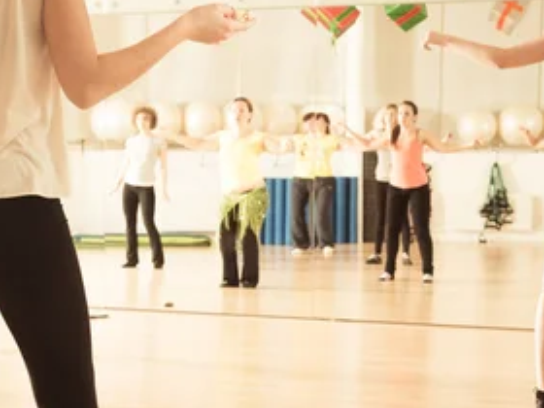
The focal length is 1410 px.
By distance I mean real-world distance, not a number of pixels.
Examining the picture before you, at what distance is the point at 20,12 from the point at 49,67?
0.36 feet

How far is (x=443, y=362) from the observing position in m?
6.29

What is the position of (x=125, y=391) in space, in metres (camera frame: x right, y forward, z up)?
(-0.56, 5.43, -0.72)

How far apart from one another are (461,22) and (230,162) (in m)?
1.82

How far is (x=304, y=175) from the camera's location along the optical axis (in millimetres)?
9001

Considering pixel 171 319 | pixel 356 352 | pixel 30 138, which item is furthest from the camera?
pixel 171 319

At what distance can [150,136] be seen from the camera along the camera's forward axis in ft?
30.6

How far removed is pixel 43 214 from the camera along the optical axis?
2297 millimetres

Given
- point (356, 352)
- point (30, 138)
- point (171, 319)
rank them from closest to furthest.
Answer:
1. point (30, 138)
2. point (356, 352)
3. point (171, 319)

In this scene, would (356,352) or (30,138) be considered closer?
(30,138)

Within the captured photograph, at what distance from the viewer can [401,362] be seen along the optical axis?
6296 mm

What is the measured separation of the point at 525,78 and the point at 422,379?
344 cm

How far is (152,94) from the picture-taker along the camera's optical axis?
30.5 feet

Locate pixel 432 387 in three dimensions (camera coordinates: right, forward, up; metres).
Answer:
(0.63, 5.54, -0.72)

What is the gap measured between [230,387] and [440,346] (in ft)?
5.53

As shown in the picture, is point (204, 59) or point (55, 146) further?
point (204, 59)

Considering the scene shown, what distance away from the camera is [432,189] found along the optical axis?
9.33 meters

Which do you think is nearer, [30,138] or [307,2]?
[30,138]

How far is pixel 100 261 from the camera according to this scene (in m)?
9.19

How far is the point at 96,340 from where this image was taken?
23.6 feet

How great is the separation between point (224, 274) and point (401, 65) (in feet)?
5.84

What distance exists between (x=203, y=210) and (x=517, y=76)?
2.23 metres

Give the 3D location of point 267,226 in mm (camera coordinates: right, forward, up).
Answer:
(-31, 9133, -145)
